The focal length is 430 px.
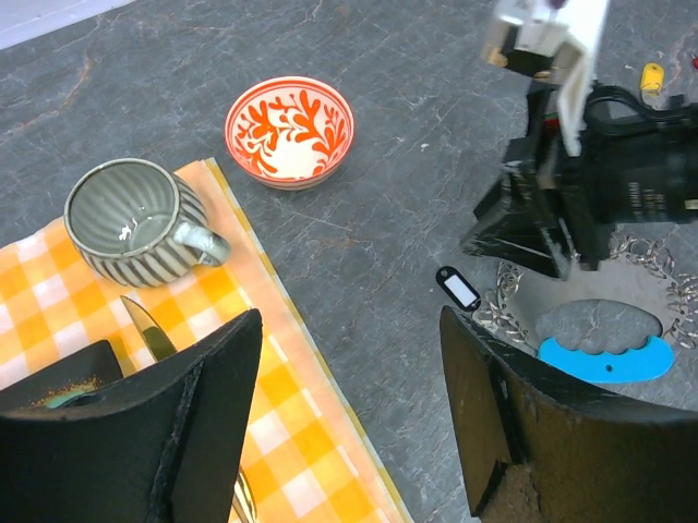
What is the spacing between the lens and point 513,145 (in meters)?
0.219

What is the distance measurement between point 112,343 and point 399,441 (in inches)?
9.91

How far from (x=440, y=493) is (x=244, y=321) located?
272 mm

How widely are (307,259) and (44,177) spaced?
0.278m

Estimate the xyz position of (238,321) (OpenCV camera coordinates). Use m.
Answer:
(-0.036, 0.018, 0.130)

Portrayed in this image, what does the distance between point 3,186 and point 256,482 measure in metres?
0.374

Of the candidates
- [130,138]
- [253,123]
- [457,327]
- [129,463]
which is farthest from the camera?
[130,138]

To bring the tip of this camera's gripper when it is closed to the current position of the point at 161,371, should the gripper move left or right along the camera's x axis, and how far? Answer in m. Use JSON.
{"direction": "left", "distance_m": 0.040}

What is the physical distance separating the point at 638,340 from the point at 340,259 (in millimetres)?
272

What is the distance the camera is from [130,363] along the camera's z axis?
352 millimetres

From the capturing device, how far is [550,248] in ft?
0.815

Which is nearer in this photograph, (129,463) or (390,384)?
(129,463)

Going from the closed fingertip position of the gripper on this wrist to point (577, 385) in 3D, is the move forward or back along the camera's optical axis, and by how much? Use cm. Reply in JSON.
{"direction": "back", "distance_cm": 6.5}

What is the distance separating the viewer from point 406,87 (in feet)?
1.534

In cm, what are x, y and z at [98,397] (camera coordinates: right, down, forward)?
(-4.6, 2.4, 7.6)

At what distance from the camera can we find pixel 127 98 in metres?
0.456

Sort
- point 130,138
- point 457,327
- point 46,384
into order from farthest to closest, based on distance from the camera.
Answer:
point 130,138, point 46,384, point 457,327

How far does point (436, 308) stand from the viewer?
0.379m

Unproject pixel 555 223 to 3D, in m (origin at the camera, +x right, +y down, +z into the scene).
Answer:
(0.109, -0.021, 0.232)

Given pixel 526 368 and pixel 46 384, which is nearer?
pixel 526 368

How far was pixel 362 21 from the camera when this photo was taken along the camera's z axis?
0.502 m

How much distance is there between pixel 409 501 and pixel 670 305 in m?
0.289

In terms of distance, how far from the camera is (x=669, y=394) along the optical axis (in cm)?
35.6

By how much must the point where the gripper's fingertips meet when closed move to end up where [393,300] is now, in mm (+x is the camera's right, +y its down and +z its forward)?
(35, 15, 232)

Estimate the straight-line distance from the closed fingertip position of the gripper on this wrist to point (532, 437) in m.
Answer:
0.083

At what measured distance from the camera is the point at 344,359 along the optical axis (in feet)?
1.188

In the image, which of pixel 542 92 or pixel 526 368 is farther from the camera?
pixel 542 92
